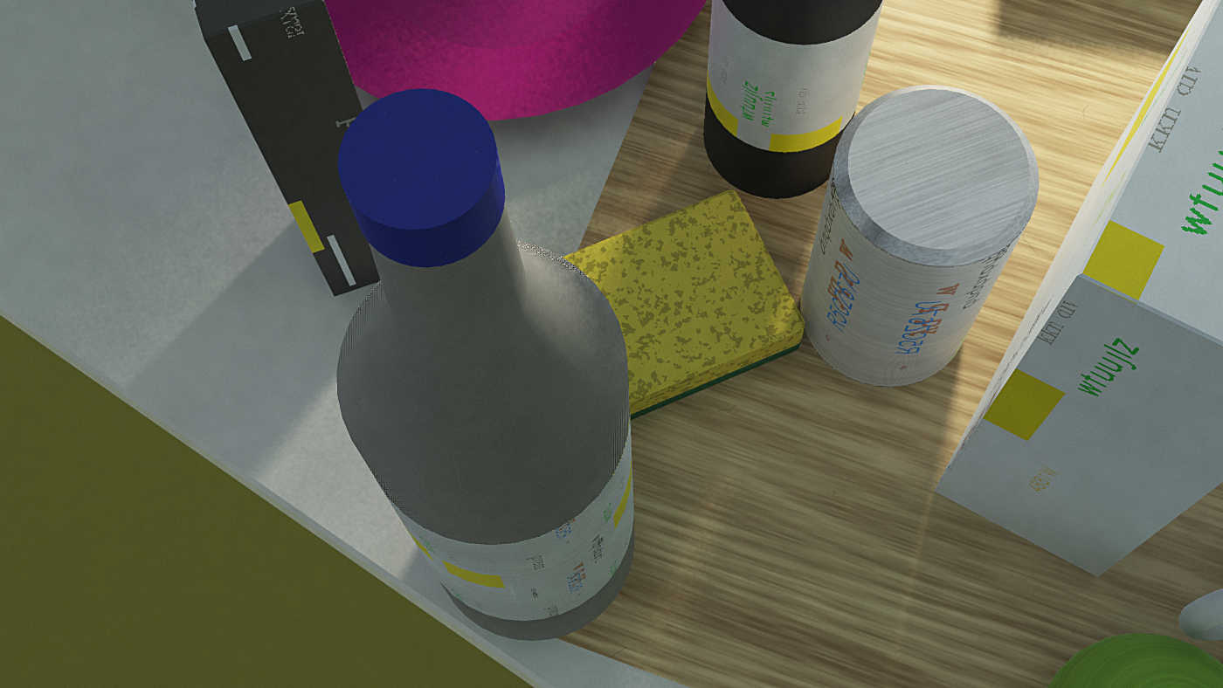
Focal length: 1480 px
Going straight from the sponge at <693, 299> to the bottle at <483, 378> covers 0.238 m.
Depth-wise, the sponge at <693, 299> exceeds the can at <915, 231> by 0.100 m.
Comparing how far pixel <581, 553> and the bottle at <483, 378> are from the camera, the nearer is the bottle at <483, 378>.
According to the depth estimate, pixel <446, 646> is 1.451 m from the camera.
